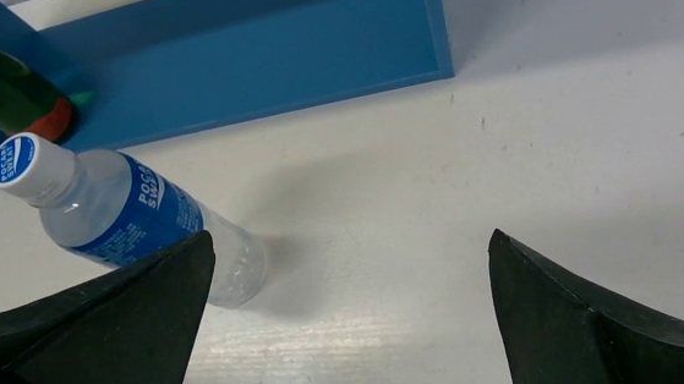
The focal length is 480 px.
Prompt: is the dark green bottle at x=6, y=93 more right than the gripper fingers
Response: no

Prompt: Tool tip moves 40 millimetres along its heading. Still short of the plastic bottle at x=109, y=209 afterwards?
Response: yes

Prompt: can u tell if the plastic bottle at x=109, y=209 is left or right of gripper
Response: left

